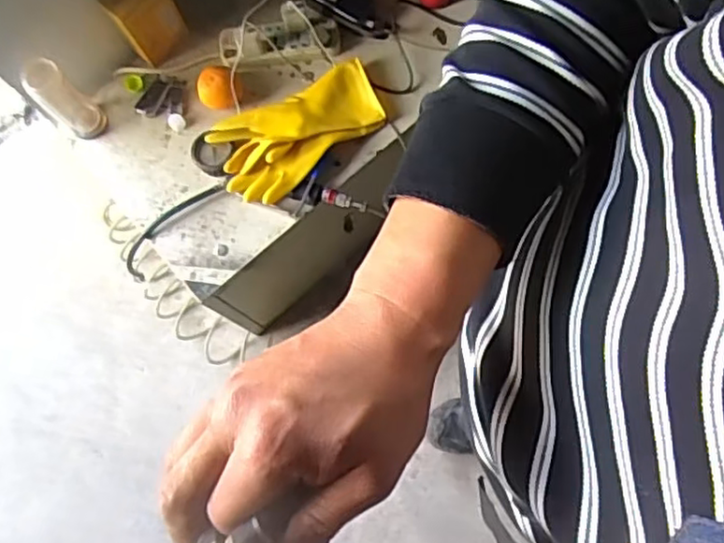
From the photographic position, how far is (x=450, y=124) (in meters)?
0.334

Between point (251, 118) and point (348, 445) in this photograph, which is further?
point (251, 118)

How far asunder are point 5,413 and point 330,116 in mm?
847

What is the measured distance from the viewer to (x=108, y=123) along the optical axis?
38.96 inches

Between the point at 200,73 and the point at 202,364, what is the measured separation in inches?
21.85

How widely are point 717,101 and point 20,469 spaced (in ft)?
4.270

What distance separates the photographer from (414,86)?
3.075 ft

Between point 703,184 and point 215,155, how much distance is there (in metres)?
0.777

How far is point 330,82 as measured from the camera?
0.927 metres

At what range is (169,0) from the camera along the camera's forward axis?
91.6 cm

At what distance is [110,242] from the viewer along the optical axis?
1.257 meters

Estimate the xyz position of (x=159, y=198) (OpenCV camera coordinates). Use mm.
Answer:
(-300, -107, 976)

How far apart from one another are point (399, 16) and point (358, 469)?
0.757 metres

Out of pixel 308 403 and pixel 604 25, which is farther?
pixel 604 25

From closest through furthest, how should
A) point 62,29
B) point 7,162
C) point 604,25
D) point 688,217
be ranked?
point 688,217 < point 604,25 < point 62,29 < point 7,162

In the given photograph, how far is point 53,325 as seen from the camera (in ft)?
4.155

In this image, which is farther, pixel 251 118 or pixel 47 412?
pixel 47 412

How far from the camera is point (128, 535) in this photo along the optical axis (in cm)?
119.5

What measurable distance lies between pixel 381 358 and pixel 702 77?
0.170 metres

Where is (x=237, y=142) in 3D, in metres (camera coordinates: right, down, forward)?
(-0.178, -0.182, 0.940)

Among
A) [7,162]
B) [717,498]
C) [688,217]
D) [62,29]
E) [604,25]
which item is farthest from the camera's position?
[7,162]

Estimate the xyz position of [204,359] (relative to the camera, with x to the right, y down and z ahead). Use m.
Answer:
(-0.299, 0.166, 1.246)

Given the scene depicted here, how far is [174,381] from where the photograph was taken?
1244mm
